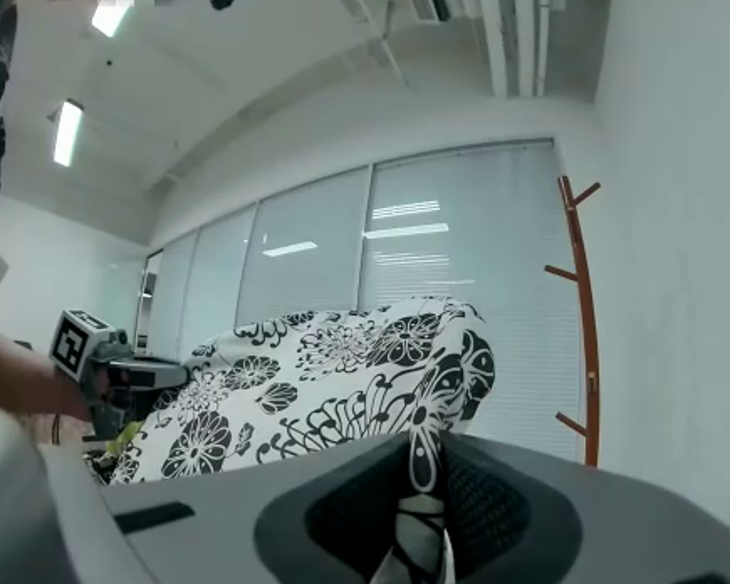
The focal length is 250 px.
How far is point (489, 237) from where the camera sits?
3.199 feet

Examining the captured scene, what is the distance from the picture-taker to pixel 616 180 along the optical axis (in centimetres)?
64.8

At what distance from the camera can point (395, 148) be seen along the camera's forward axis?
1193 millimetres

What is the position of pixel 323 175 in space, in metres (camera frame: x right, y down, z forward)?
(-0.259, -0.667, 1.428)

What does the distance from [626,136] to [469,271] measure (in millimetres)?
921

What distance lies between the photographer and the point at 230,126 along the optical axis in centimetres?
204.8

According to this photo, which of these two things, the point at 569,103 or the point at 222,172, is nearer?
the point at 569,103

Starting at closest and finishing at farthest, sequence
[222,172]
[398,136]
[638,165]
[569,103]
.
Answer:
1. [638,165]
2. [569,103]
3. [398,136]
4. [222,172]

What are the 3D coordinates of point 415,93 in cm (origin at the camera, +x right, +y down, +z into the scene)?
(20.8, -103.7, 111.7)

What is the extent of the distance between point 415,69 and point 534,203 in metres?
0.98

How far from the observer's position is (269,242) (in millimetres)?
1683

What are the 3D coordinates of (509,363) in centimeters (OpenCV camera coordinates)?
(61.3, 31.2, 94.5)

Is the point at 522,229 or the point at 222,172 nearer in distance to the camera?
the point at 522,229

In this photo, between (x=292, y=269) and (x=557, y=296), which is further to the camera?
(x=292, y=269)

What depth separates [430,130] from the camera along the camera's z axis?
1087 millimetres

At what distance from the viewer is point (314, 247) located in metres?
1.47

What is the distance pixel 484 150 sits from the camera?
3.135ft

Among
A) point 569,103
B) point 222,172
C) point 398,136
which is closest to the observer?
point 569,103

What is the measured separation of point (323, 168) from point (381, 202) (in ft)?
1.57

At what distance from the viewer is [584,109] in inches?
27.01

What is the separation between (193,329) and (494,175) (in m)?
2.60

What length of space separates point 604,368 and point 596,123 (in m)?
1.06

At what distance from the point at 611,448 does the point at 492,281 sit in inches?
35.30
